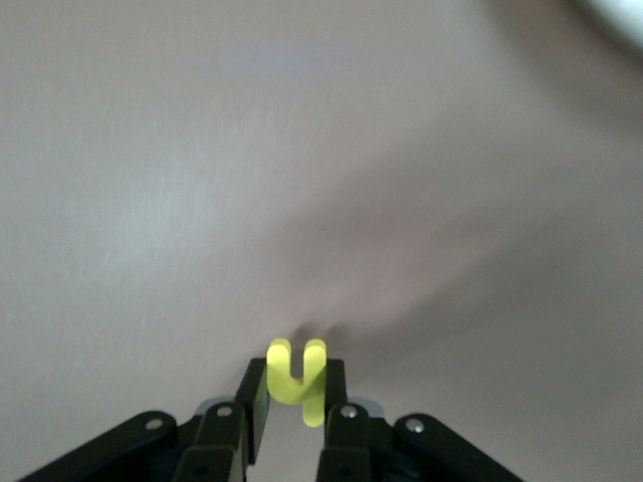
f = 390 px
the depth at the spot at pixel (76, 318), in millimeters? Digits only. 183
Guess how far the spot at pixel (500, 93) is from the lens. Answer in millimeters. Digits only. 165
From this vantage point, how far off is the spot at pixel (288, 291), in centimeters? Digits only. 17.8
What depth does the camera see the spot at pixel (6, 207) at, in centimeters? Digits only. 17.9
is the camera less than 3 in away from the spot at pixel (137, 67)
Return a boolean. False
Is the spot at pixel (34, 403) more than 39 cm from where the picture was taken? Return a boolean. False
